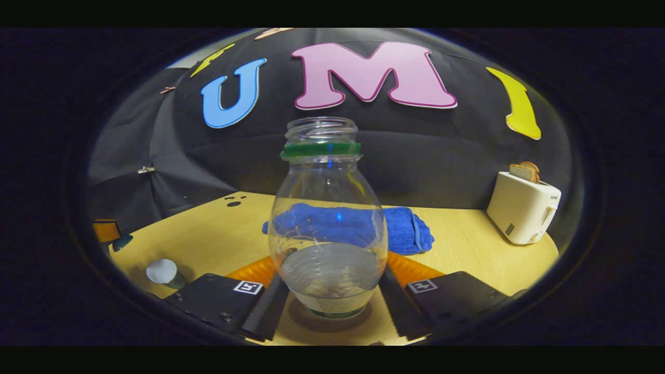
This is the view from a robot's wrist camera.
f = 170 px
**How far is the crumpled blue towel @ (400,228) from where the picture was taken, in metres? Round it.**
0.33 metres.

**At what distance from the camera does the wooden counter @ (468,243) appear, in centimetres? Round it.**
26 centimetres.

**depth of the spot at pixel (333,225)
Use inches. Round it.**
3 inches.

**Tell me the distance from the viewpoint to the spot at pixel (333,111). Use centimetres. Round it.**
35 centimetres.

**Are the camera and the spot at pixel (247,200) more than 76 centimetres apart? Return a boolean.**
False

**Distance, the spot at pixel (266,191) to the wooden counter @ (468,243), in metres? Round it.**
0.64 metres.

